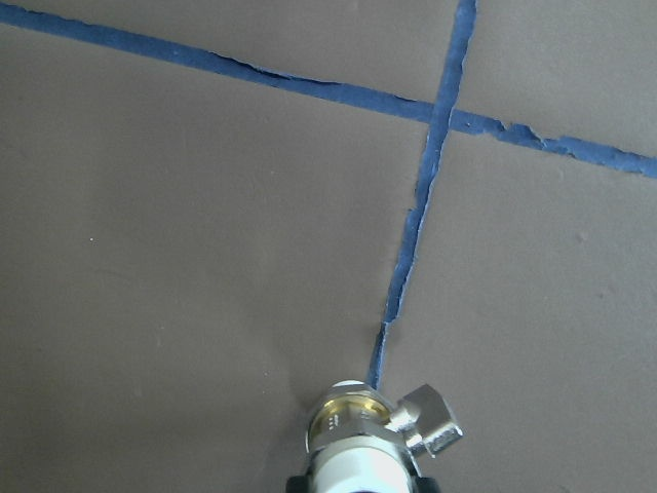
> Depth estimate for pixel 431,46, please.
around 0.235 m
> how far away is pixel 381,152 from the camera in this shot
around 0.237 m
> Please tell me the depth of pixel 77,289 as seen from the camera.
around 0.243 m
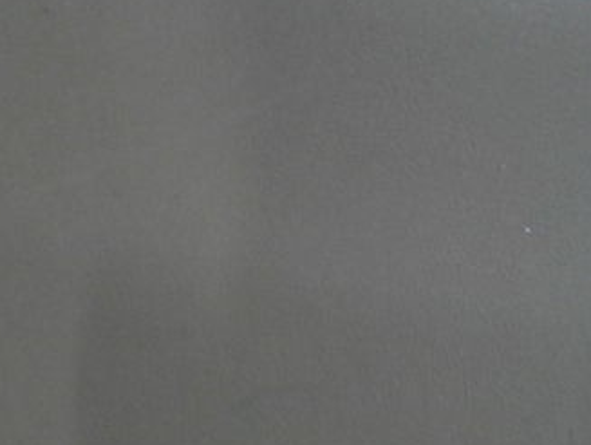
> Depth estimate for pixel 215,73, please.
around 0.195 m
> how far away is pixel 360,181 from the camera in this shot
around 0.189 m
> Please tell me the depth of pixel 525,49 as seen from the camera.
around 0.186 m
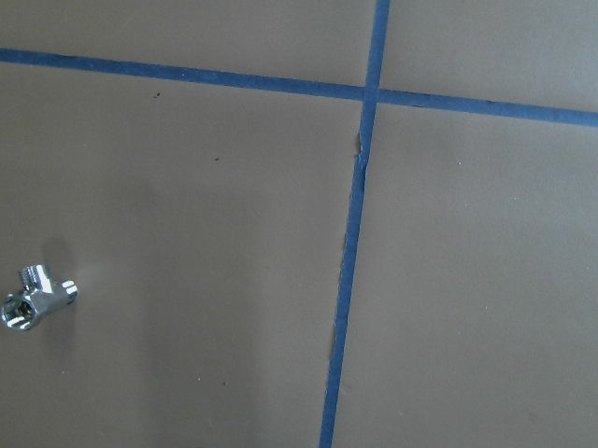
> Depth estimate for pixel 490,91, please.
around 0.320 m
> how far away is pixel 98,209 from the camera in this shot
around 0.335 m
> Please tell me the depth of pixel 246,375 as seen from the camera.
around 0.344 m
